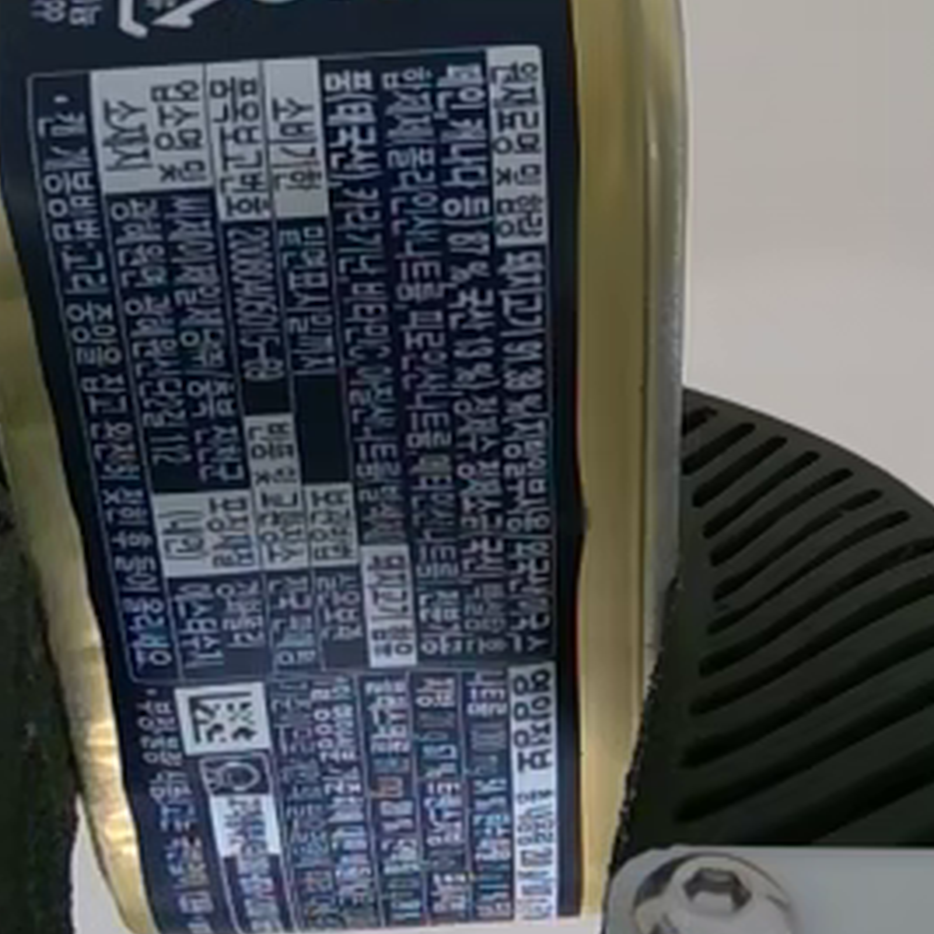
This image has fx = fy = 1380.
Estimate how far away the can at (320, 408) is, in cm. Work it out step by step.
Actual size: about 4.7 cm
Endpoints: (1, 442), (676, 371)
Size in pixels = sqrt((676 - 1)^2 + (442 - 371)^2) = 679 px
Depth = focal length * actual size / size in pixels = 1380 * 4.7 / 679 = 9.6 cm
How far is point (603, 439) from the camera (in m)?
0.10
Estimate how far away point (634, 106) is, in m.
0.09
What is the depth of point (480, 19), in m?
0.09
